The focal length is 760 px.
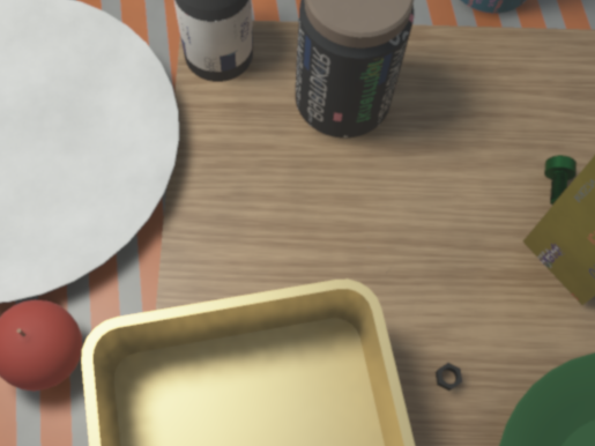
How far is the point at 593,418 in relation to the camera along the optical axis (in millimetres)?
521

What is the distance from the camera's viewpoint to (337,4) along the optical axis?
491 mm

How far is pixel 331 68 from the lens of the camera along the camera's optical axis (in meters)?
0.517

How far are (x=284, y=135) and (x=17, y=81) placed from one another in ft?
0.721

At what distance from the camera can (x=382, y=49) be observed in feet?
1.641

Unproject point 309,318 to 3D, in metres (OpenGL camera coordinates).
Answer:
(0.008, -0.067, -0.532)

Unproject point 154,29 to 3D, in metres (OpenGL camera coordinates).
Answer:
(-0.120, 0.162, -0.639)

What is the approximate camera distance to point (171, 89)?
590 mm

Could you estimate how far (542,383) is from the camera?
511 mm

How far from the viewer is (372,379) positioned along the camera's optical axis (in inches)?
20.27

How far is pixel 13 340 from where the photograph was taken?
0.478 meters

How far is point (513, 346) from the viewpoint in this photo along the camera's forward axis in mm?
543

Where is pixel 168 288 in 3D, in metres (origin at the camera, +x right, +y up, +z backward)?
(-0.094, -0.047, -0.551)

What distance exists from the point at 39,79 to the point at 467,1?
35.9 cm
